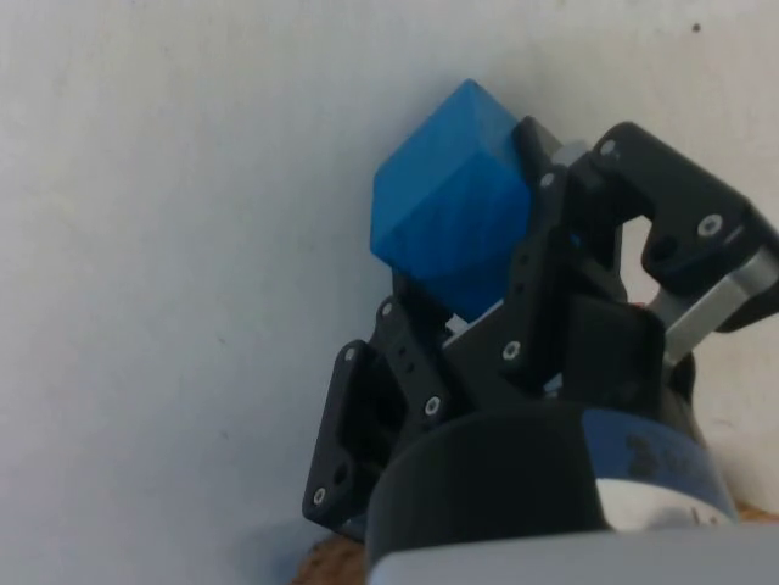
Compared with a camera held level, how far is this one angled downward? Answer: About 52°.
